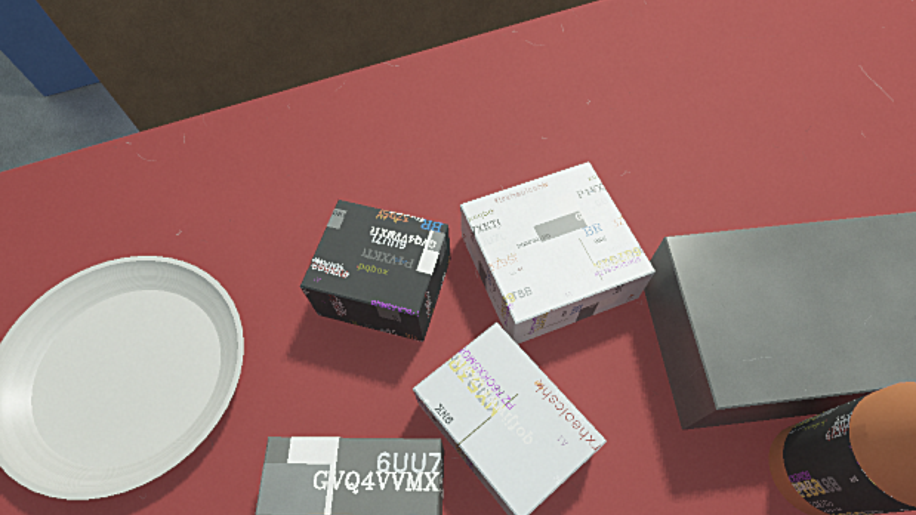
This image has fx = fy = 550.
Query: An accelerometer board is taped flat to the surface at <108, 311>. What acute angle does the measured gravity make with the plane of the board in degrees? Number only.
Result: 90
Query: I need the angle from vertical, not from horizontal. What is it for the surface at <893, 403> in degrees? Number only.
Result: 26
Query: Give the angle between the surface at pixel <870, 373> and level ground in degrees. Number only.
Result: 0
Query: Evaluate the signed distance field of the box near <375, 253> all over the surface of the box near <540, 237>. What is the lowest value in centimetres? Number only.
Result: 1.2
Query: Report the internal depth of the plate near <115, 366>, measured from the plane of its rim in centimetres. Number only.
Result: 1.1
